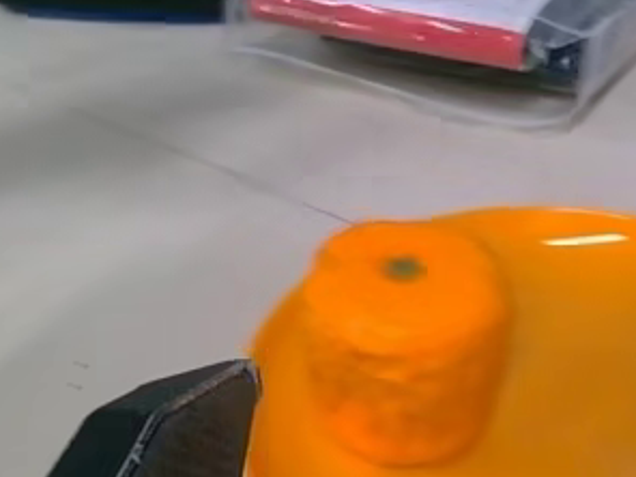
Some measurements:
- At what distance from the camera does the surface at (594, 69) appear? Spell it out.
- Seventeen inches
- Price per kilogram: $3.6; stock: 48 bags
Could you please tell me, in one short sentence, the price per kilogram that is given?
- The price given is $3.6 per kilogram.
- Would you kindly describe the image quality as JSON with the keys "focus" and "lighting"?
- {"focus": "somewhat blurry", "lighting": "bright"}
- Check whether the distance from the camera to the fruit at (400, 338) is below 14 inches.
- Yes
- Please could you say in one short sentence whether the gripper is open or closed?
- Only one dark finger is clearly in view, so I can't tell whether the gripper is open or closed.
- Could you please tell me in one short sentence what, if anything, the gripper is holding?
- The gripper doesn't appear to be holding anything.
